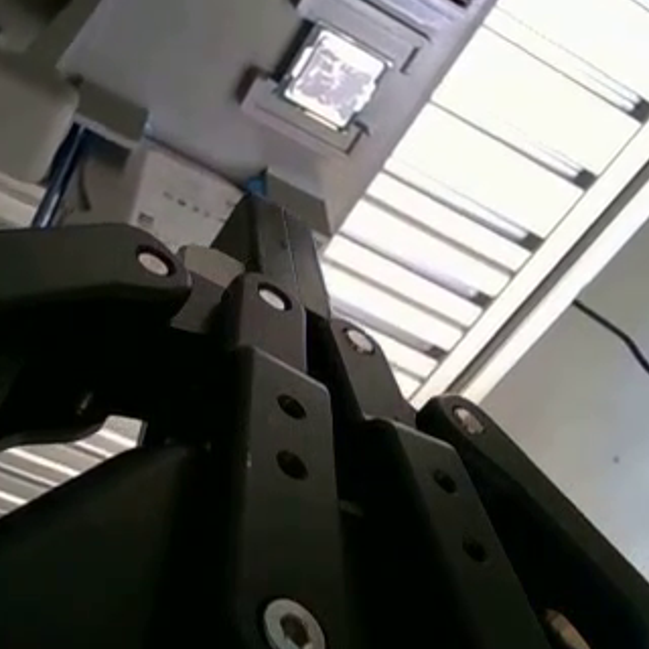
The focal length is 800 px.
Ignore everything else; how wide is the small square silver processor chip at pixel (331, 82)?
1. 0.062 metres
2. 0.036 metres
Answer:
2
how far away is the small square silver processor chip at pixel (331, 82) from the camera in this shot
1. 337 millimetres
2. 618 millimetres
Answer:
1
